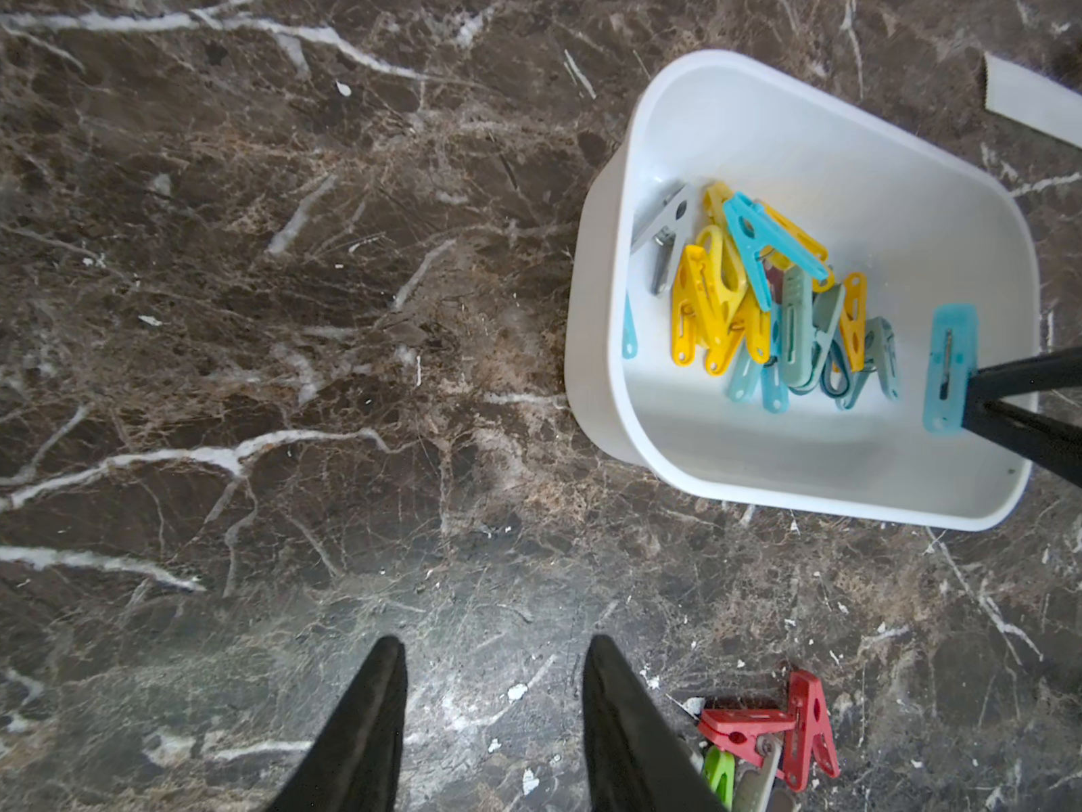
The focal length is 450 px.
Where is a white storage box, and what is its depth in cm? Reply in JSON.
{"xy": [911, 218], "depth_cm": 24.7}
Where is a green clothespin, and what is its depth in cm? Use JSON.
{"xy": [717, 768], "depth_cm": 23.1}
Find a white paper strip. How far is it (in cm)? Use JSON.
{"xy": [1024, 97], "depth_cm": 34.1}
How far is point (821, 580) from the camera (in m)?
0.267
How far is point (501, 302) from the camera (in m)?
0.215
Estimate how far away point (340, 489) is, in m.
0.191
